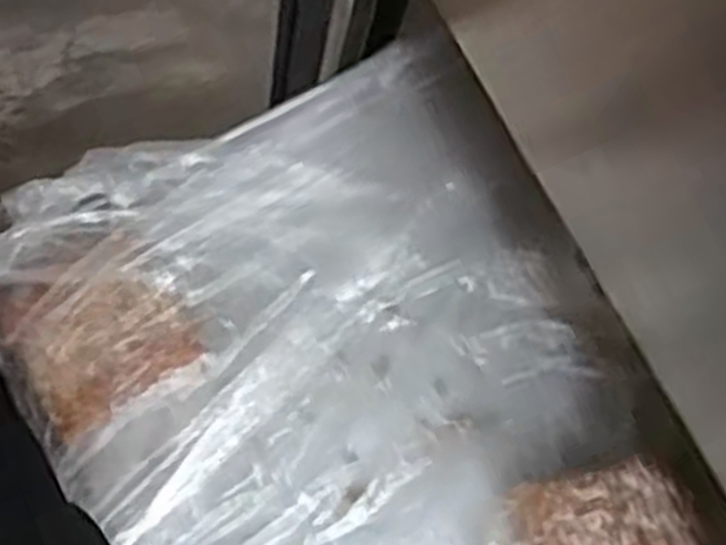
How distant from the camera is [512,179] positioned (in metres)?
0.581

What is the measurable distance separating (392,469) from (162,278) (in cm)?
16.2

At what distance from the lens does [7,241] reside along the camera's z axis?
538mm

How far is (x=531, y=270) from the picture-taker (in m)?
0.586

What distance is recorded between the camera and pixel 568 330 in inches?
23.09

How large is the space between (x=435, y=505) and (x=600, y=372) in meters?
0.117

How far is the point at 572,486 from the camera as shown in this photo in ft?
1.764

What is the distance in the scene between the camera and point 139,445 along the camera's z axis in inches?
22.01

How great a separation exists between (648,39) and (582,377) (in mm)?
201

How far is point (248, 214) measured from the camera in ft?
1.835

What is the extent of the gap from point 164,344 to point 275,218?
9.2cm

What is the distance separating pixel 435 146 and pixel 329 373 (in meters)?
0.137

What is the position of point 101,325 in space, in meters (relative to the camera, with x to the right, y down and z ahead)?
(-0.140, 0.028, 0.539)

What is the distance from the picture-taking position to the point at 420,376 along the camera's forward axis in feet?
1.897

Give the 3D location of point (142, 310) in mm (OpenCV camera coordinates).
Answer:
(-117, 20, 540)

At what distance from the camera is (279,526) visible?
55.1 cm

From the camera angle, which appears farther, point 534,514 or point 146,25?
point 146,25

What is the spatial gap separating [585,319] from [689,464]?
9.4 centimetres

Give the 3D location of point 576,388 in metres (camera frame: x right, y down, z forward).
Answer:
(0.116, 0.064, 0.581)
